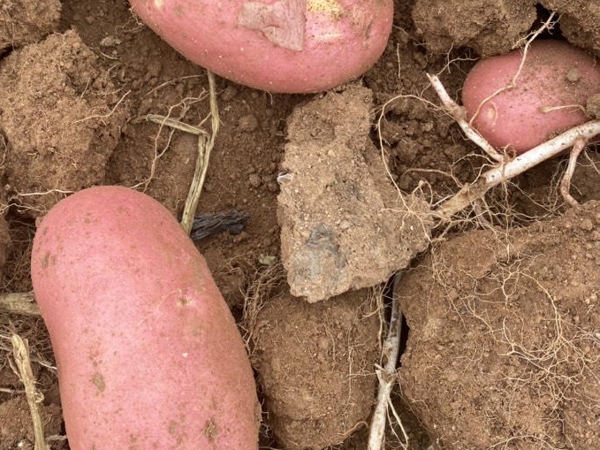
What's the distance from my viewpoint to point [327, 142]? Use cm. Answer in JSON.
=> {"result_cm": 31.5}
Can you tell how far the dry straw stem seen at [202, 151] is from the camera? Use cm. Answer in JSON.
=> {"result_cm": 33.6}
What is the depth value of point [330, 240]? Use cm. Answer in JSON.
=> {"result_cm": 30.3}
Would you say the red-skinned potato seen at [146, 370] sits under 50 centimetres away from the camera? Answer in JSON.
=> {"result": true}
